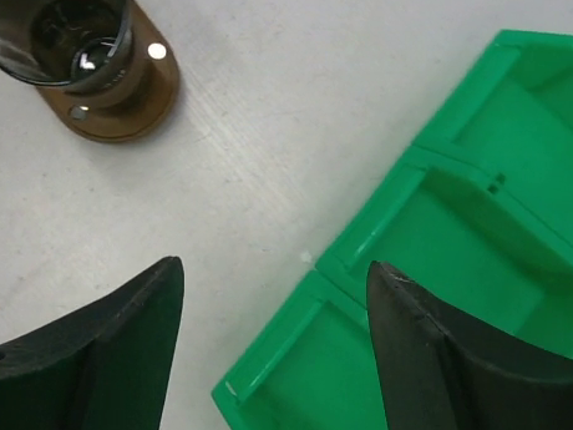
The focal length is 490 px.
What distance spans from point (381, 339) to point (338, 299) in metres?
0.210

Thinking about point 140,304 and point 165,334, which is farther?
point 165,334

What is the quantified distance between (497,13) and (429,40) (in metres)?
0.066

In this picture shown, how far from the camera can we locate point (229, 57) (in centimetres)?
40.1

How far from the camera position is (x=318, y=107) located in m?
0.405

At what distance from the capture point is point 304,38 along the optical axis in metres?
0.406

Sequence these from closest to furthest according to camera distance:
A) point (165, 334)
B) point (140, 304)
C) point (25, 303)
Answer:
point (140, 304) → point (165, 334) → point (25, 303)

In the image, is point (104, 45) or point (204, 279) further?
point (204, 279)

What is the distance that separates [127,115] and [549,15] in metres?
0.365

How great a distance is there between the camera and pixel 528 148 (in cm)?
41.1

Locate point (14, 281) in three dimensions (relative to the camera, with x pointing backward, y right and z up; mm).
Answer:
(-383, -215, -52)

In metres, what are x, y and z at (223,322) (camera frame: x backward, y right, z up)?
(-0.393, -0.050, -0.086)

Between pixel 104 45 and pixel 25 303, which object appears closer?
pixel 104 45

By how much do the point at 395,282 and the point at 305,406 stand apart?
0.300 metres

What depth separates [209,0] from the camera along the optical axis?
15.83 inches

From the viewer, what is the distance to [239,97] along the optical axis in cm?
40.1

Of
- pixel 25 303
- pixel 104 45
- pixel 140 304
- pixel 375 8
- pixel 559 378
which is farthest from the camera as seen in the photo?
pixel 375 8

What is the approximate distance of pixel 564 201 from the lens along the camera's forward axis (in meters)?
0.412

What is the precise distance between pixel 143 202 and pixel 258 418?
186 millimetres

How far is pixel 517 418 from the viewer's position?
58 millimetres

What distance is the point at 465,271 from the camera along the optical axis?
1.326 feet

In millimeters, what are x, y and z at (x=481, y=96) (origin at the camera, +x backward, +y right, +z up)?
(-368, 147, 89)

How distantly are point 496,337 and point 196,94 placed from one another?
0.351 m
